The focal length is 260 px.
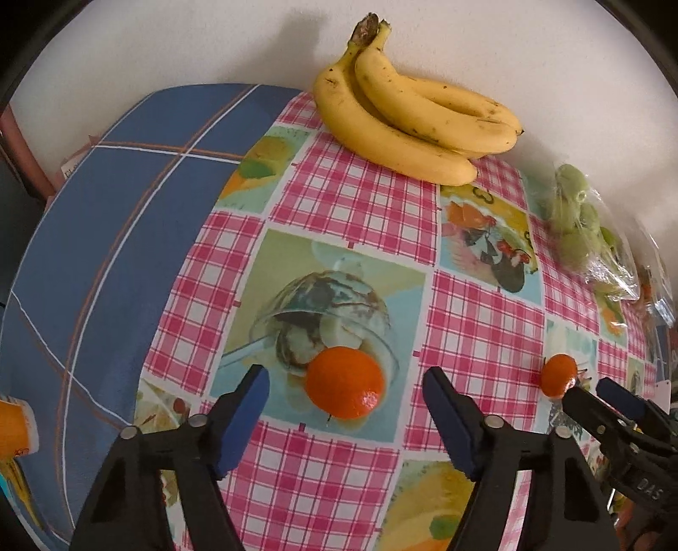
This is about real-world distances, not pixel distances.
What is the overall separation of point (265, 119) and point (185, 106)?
133mm

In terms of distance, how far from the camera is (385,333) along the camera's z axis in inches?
6.33

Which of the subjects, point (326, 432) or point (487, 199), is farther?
point (487, 199)

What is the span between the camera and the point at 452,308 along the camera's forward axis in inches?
6.84

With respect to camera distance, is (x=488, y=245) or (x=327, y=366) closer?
(x=327, y=366)

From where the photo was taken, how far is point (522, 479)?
138 millimetres

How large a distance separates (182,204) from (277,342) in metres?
0.14

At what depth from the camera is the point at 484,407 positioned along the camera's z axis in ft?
0.51

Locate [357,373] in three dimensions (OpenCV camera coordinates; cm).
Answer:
(0.6, 3.4, 11.6)

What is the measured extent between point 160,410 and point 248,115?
0.28 m

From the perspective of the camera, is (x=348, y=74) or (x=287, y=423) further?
(x=348, y=74)

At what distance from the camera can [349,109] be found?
17.7cm

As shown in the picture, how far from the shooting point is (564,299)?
0.647ft

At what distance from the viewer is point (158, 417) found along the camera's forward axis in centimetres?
12.1

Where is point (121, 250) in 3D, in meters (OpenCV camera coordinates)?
(-0.179, -0.039, 0.150)

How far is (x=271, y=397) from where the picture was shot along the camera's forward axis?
13.9 cm

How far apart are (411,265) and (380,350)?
64 mm
